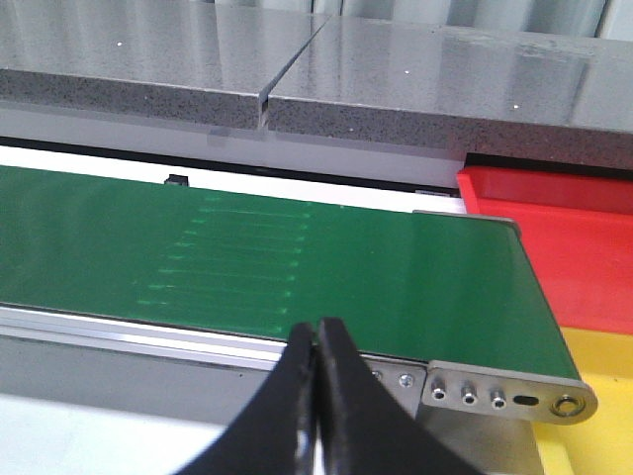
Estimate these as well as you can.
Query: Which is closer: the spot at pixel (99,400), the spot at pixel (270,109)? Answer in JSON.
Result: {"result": "spot at pixel (99,400)"}
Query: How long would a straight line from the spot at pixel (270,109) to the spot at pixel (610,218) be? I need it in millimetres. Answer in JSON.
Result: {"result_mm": 375}
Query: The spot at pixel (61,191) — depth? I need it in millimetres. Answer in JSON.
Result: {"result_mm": 360}
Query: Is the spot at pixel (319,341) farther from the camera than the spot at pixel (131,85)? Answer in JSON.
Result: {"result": false}
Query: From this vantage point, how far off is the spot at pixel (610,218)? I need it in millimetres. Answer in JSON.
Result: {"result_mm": 515}
